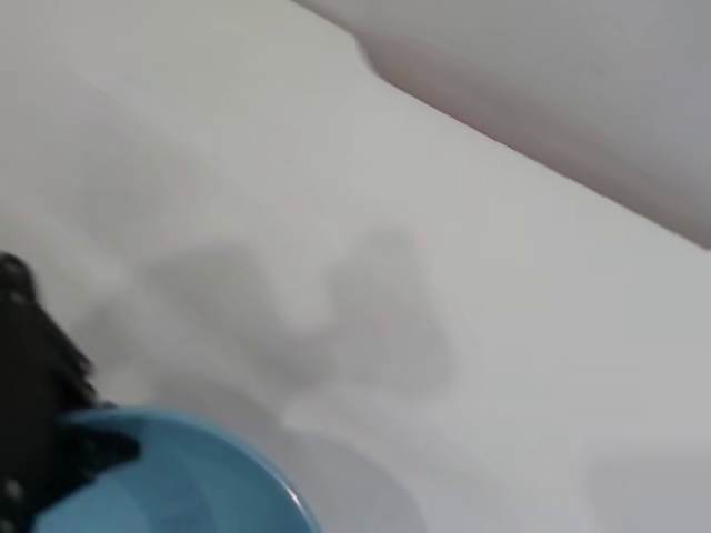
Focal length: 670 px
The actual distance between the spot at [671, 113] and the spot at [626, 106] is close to 2.6 cm.
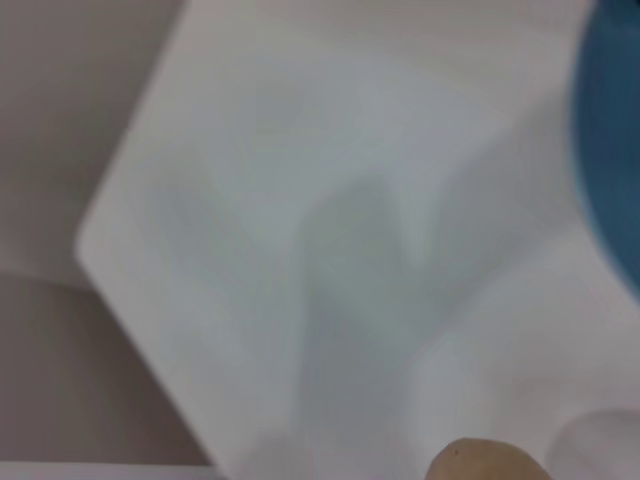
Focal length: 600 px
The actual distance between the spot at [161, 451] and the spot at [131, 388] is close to 15.9 cm.
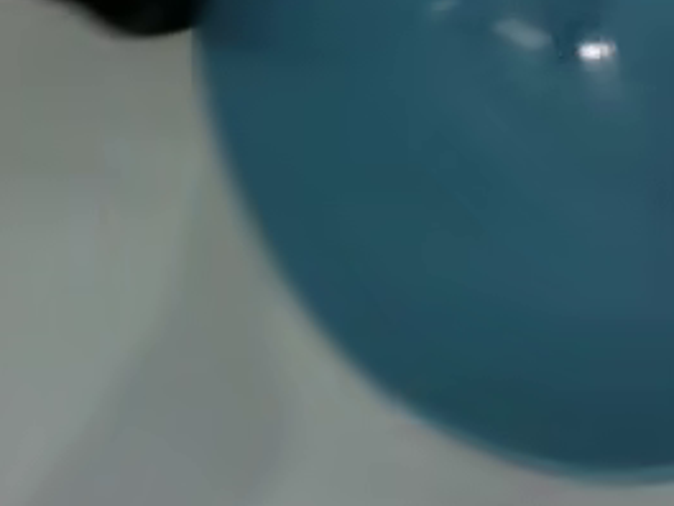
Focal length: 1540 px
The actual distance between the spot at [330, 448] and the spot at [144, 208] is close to 10.8 cm.
